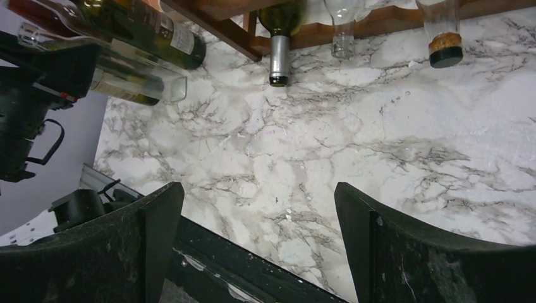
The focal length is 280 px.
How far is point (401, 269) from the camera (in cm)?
7.6
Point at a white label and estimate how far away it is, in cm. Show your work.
Position in the image: (183, 36)
Edges: (176, 48), (186, 28)
Size in pixels = √((186 - 176)² + (48 - 28)²) = 22 px
Actual size ≈ 4.1 cm
Distance from the camera = focal length × actual size / size in pixels = 280 × 4.1 / 22 = 52.2 cm
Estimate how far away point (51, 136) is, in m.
0.68
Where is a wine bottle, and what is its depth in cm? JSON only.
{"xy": [282, 16], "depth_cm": 38.2}
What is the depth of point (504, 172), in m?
0.28
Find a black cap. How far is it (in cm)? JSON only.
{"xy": [447, 57], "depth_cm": 26.4}
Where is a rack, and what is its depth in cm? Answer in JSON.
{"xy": [389, 19], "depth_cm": 31.8}
